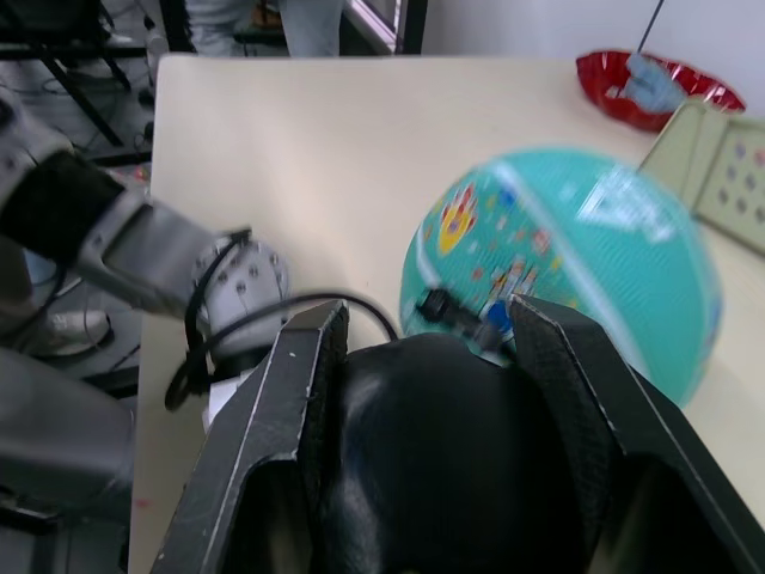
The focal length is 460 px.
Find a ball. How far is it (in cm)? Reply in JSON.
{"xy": [567, 227], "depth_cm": 19.9}
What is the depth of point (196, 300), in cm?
25.2
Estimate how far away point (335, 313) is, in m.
0.088
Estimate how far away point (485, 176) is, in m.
0.237
